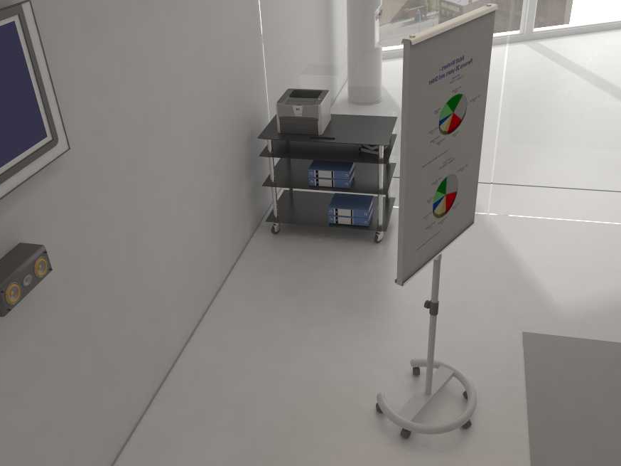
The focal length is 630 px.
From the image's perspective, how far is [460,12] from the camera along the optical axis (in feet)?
14.9

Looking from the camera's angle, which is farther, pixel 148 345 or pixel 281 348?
pixel 281 348

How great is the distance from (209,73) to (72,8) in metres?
1.48

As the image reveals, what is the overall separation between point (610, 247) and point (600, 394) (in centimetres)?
163

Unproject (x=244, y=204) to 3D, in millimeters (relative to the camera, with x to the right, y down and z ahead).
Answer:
(-515, -223, 4952)

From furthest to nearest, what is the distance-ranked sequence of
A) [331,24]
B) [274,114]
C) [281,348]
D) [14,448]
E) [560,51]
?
[274,114] > [331,24] > [560,51] > [281,348] > [14,448]

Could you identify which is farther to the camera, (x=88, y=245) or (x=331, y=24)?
(x=331, y=24)

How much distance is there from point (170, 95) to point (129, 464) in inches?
78.7

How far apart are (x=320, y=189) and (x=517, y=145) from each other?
159cm

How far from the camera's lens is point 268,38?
4.97 meters

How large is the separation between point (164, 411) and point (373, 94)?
9.42 ft

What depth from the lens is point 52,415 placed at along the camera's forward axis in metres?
2.74

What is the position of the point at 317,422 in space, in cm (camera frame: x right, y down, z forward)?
(4, 104, 345)

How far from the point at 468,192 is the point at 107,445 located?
7.24 ft

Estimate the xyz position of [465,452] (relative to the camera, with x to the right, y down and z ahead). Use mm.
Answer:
(800, 1131, 3225)

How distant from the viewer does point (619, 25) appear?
433 cm

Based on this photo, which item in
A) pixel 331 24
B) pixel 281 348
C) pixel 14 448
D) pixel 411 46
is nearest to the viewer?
pixel 411 46

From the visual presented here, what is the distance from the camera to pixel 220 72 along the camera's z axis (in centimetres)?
426

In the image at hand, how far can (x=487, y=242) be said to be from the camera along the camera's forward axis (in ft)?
16.2

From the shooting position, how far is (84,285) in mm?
2906

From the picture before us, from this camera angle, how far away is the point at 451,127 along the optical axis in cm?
266

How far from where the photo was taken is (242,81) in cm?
468

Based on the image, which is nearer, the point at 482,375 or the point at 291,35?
the point at 482,375
